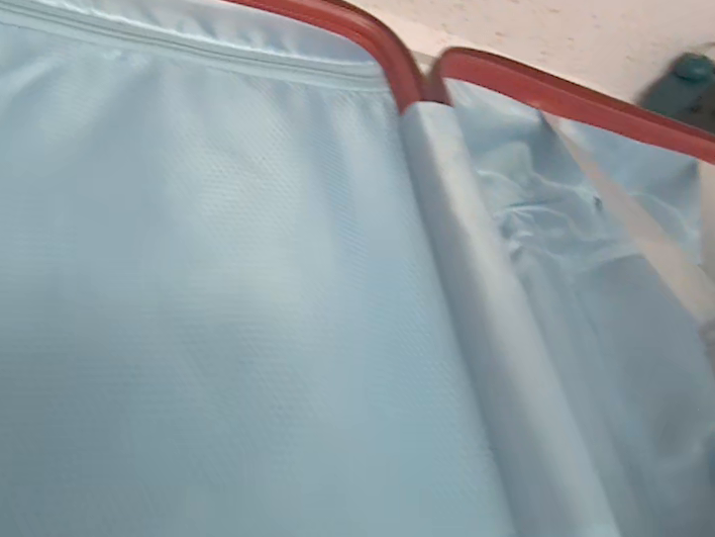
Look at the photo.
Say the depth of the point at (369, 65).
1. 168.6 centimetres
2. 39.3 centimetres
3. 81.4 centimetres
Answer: 2
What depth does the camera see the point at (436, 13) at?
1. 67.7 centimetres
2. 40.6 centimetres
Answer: 1
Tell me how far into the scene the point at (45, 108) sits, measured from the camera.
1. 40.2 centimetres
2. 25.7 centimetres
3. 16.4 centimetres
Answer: 2
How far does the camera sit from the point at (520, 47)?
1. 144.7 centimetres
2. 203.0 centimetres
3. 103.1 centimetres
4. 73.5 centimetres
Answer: 4
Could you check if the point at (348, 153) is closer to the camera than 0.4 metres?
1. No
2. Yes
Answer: 2
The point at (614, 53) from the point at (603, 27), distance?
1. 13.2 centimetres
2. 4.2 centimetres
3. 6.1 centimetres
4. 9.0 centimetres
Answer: 2
